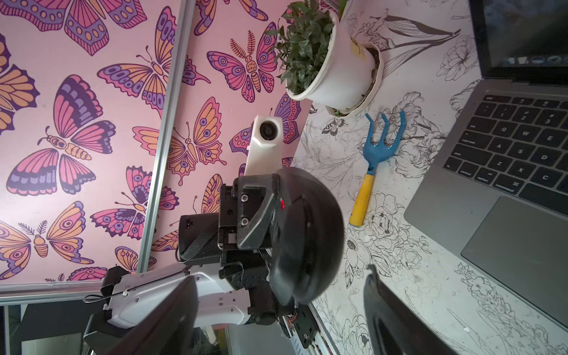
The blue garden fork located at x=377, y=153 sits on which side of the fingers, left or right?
Measured against the claw, the blue garden fork located at x=377, y=153 lies right.
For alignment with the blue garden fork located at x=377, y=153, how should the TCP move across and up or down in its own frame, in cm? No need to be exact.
In the end effector's frame, pointing the fingers straight at the blue garden fork located at x=377, y=153 calls for a shift of 19 cm to the right and 5 cm down.
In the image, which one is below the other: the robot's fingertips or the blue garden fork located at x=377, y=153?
In the image, the robot's fingertips are below the blue garden fork located at x=377, y=153.
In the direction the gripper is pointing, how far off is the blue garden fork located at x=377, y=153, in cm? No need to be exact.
Ignoring sideways offset, the blue garden fork located at x=377, y=153 is ahead of the fingertips along the tool axis by 31 cm.
